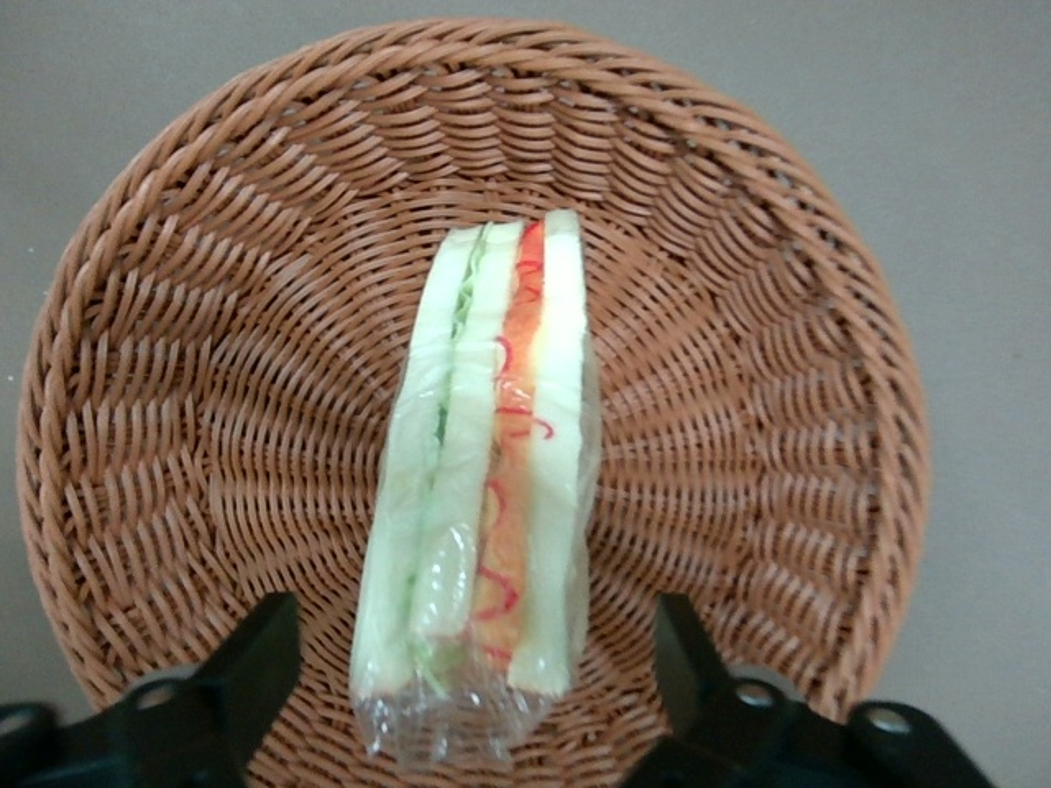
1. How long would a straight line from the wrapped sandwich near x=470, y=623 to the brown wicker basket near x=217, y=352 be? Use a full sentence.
The distance of the wrapped sandwich near x=470, y=623 from the brown wicker basket near x=217, y=352 is about 164 mm.
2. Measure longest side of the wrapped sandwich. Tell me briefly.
Physically, the wrapped sandwich is about 148 mm in length.
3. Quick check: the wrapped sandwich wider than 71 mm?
No
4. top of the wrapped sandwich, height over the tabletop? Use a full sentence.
The top of the wrapped sandwich is 126 mm above the tabletop.
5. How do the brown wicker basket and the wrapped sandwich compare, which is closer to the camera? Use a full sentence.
When the brown wicker basket and the wrapped sandwich are compared by distance to the camera, the closer is the wrapped sandwich.
